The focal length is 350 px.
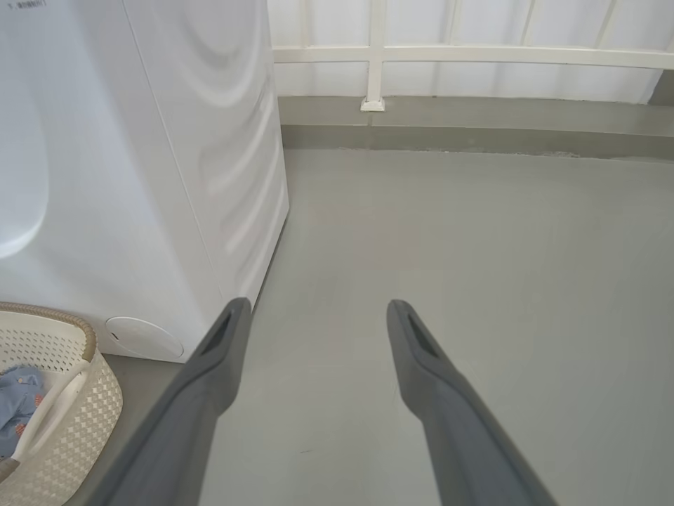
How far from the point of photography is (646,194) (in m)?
0.743

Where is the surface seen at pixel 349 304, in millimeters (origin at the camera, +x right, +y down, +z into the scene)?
(20, 83, 553)

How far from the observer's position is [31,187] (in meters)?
0.292

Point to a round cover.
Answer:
(144, 338)

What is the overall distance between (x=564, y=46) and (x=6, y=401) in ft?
4.149

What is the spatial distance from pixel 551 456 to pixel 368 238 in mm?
417

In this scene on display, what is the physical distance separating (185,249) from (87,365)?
7.01 inches

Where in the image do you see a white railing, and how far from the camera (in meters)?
(490, 56), 0.827 meters

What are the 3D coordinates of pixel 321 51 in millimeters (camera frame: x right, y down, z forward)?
(-36, -494, 831)

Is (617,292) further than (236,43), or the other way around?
(617,292)

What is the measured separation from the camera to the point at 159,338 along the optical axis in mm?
425

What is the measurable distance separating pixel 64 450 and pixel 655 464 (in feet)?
2.082

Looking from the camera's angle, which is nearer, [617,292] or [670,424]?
[670,424]

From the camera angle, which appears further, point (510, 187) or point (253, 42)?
point (510, 187)

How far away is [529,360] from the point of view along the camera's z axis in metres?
0.474

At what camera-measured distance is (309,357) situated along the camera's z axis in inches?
19.17

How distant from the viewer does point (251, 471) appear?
0.384 meters

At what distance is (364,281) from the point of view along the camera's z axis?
1.929ft

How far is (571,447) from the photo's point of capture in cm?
39.4
